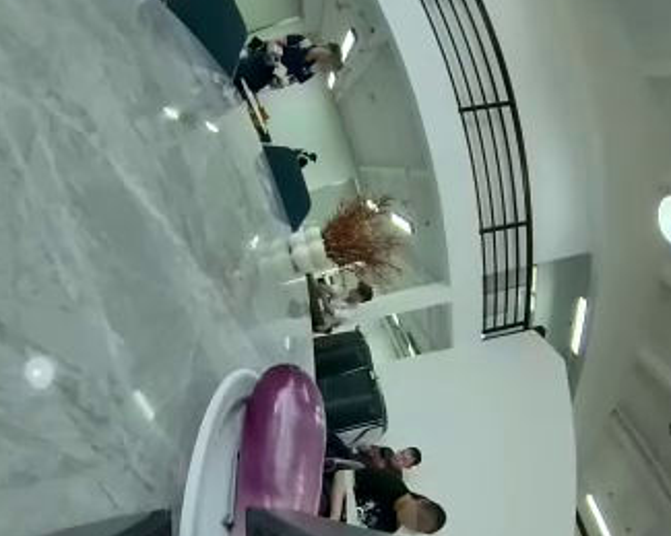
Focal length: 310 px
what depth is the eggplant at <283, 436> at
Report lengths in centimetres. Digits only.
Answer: 14.4
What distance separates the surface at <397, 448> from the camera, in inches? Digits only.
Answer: 120.8
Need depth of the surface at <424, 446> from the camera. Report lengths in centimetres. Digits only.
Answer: 307.2
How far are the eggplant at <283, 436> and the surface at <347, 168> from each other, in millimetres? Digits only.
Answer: 7885
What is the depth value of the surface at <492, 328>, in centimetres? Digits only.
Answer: 483.0
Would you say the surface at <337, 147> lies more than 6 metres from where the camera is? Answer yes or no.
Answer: yes
